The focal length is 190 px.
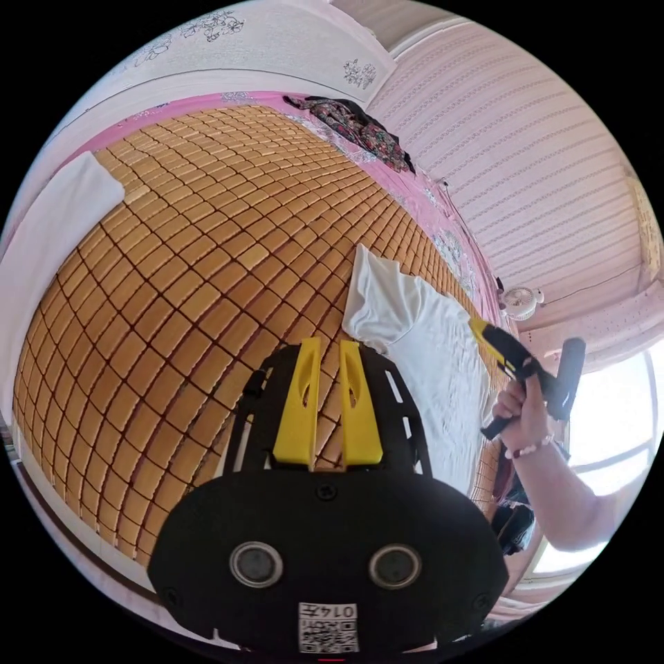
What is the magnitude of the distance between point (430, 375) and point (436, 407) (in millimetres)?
59

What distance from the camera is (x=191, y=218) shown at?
155mm

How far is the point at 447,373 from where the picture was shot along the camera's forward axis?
364mm

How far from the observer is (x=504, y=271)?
1.19 metres

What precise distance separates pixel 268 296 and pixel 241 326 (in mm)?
43

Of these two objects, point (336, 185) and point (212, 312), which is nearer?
point (212, 312)

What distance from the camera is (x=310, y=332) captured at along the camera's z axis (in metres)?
0.21

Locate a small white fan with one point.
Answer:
(518,303)

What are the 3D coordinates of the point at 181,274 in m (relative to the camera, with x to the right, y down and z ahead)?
(-0.144, -0.059, 0.141)

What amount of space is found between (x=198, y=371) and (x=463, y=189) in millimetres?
1816

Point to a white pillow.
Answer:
(48, 220)

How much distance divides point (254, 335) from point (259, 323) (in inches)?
0.54

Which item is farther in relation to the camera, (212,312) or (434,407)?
(434,407)

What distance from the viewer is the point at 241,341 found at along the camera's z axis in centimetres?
16.3

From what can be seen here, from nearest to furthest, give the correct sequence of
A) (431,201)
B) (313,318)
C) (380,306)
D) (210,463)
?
(210,463)
(313,318)
(380,306)
(431,201)

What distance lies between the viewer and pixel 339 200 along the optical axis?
300 mm

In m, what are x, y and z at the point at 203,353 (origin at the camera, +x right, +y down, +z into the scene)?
(-0.111, 0.013, 0.141)

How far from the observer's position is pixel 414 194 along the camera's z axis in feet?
1.93

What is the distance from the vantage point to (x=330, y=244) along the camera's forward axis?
10.12 inches
